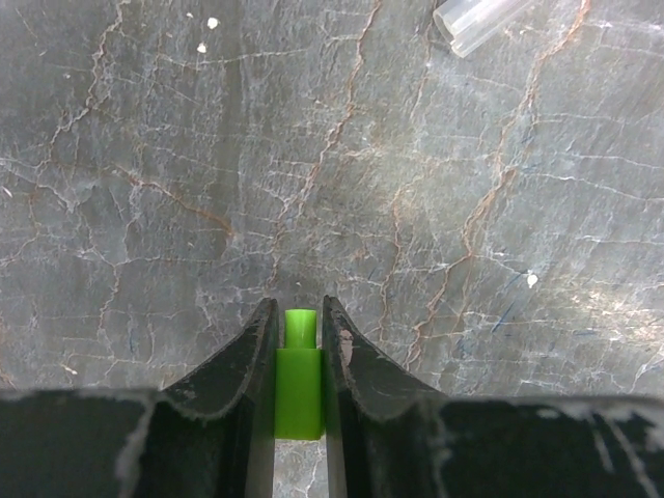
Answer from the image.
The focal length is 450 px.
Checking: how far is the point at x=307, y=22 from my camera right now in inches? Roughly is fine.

5 inches from the camera.

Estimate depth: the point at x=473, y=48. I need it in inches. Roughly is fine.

The depth is 5 inches.

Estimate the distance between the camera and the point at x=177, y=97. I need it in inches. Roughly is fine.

Its depth is about 5 inches.

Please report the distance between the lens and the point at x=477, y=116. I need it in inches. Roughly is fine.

Maybe 5 inches.

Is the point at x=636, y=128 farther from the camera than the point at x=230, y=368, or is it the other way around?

The point at x=636, y=128, it's more distant.

